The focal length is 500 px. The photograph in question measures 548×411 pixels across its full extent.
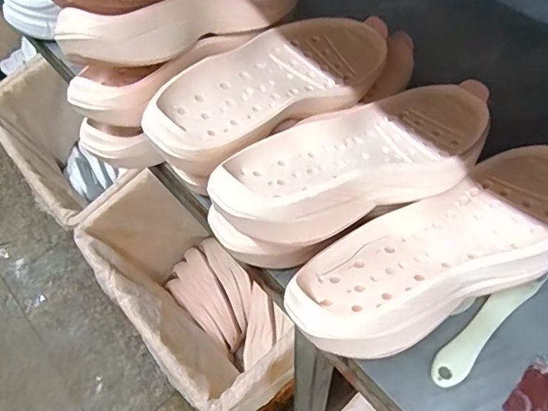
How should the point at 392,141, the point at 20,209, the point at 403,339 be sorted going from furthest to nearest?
the point at 20,209
the point at 392,141
the point at 403,339

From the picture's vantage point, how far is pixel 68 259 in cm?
154.7

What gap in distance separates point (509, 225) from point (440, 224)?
50 mm

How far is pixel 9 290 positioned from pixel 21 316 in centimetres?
10.8

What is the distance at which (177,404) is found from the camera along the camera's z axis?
4.156 feet

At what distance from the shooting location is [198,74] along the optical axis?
0.413 m

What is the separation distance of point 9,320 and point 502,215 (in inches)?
57.14

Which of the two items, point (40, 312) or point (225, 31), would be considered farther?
point (40, 312)

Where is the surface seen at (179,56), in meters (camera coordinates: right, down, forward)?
(-0.079, -0.125, 0.420)

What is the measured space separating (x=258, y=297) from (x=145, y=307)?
31.0 cm

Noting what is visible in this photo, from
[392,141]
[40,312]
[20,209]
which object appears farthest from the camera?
[20,209]

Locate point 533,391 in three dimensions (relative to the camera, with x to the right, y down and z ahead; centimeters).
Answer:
(17.6, 12.6, 34.2)

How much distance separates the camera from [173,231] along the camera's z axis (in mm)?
1111

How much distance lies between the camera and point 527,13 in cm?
59.3

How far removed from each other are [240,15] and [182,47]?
7.5 cm

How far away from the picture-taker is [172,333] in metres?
0.917

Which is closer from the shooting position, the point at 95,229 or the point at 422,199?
the point at 422,199

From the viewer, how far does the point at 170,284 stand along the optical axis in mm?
1273

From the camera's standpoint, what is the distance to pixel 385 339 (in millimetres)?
321

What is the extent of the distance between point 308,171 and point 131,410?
1131mm

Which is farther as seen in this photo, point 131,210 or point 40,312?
point 40,312

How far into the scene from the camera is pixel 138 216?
3.445 feet

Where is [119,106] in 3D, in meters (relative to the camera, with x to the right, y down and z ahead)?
(-0.124, -0.080, 0.402)
